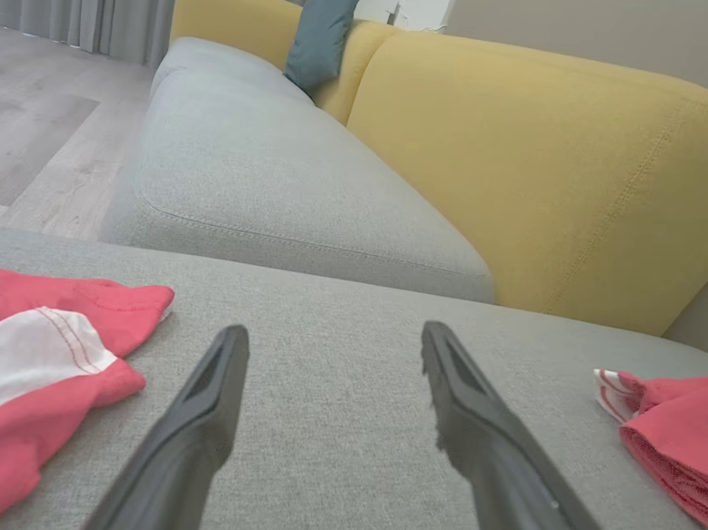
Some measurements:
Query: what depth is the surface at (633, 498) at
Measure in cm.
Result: ~25.3 centimetres
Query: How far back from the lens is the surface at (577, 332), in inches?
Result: ~19.3 inches
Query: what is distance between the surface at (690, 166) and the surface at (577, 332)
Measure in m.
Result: ~0.308 metres
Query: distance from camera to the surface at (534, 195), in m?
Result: ~0.731 metres
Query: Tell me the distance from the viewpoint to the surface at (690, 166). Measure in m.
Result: ~0.605 metres
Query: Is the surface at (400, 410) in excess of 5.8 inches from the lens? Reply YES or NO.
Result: YES
